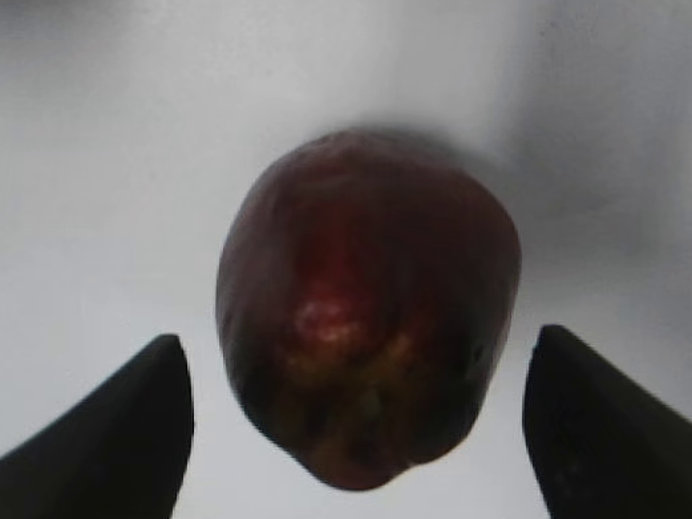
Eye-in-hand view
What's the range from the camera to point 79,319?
around 20.9 cm
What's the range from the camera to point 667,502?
around 7.2 cm
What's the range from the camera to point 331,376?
around 10.9 cm
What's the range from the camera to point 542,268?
around 18.2 cm
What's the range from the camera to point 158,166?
around 18.0 cm
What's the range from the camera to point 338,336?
around 10.8 cm
